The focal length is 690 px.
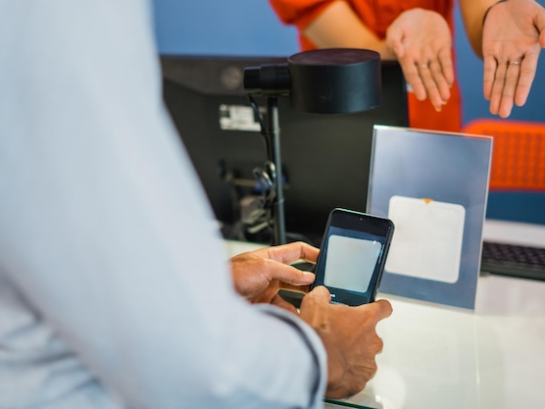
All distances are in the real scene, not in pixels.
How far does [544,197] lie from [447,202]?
142cm

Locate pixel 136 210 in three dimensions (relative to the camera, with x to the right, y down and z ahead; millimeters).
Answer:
(-109, 5, 558)

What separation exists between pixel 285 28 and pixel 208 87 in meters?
1.34

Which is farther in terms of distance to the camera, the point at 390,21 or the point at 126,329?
the point at 390,21

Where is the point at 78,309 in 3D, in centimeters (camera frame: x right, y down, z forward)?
(-16, 9, 59)

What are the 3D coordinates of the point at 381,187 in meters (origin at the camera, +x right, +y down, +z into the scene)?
(0.19, -0.03, 1.18)

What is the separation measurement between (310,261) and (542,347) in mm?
373

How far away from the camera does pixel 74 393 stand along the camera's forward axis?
0.72m

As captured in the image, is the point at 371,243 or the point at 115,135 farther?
the point at 371,243

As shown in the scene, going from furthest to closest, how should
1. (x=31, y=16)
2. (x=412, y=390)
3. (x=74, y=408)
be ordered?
(x=412, y=390), (x=74, y=408), (x=31, y=16)

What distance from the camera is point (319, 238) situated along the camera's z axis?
4.29ft

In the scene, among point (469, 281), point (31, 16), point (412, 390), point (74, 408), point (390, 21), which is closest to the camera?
point (31, 16)

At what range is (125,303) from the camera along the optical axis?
0.57 metres

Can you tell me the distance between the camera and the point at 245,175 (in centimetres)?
143

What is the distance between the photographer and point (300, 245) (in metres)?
1.10

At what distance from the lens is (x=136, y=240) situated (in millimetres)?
564

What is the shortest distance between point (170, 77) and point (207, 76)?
0.09 metres

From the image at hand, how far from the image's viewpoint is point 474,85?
2301 mm

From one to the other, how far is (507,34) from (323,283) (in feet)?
1.89

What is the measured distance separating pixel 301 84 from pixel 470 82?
137 cm

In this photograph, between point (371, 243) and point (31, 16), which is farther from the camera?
point (371, 243)

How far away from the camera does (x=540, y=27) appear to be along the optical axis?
1.17 m

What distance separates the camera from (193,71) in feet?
4.43
